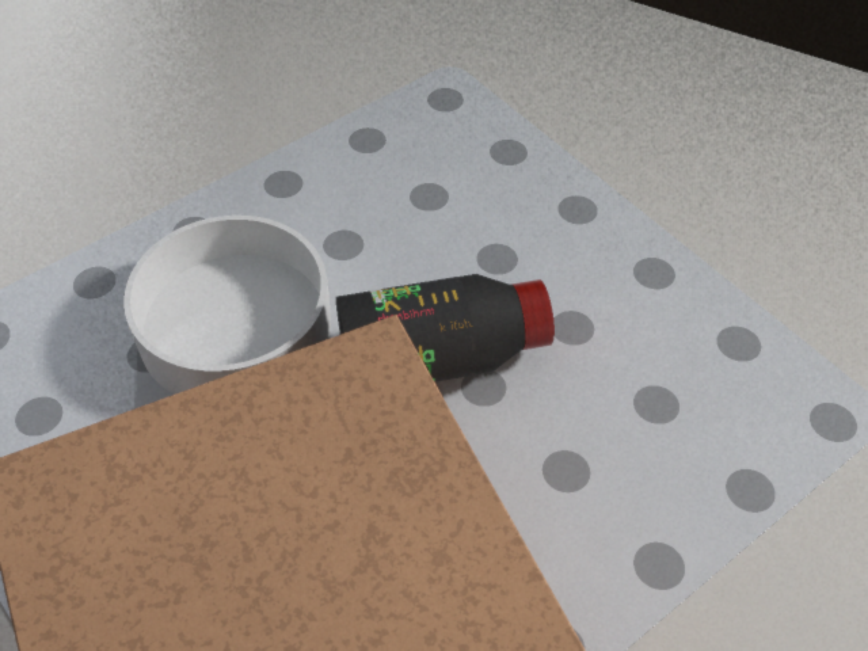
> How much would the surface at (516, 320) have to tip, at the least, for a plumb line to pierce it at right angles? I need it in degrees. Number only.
48
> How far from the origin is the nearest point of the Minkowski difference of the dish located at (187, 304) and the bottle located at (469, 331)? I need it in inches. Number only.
0.2
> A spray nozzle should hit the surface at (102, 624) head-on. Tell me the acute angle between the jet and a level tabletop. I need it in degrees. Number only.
90
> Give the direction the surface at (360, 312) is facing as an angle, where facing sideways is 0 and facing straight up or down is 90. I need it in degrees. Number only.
90
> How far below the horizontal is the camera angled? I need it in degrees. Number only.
52
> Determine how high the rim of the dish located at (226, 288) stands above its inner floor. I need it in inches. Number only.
1.0
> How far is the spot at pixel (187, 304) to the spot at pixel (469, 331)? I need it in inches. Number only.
5.6
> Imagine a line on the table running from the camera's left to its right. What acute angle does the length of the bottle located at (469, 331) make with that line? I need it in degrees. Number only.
12
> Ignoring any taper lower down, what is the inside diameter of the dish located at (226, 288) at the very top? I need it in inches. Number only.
3.3
